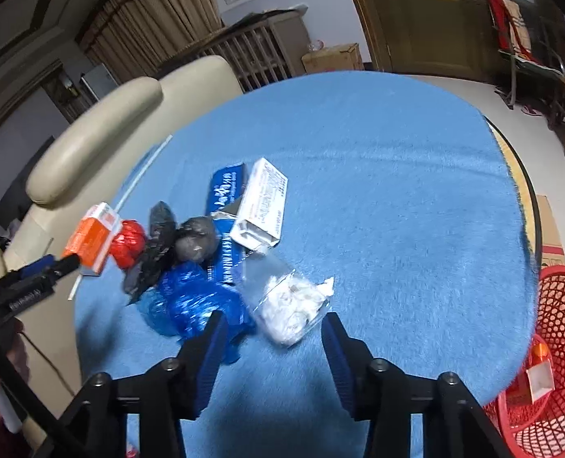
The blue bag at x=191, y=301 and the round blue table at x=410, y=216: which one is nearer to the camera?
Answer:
The blue bag.
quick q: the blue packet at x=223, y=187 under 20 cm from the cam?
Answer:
No.
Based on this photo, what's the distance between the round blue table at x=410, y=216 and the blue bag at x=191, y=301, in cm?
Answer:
21.6 cm.
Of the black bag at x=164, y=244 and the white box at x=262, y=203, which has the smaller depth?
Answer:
The black bag.
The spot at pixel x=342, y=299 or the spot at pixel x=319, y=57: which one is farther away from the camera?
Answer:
The spot at pixel x=319, y=57.
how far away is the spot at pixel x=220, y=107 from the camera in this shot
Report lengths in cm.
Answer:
68.9 cm.
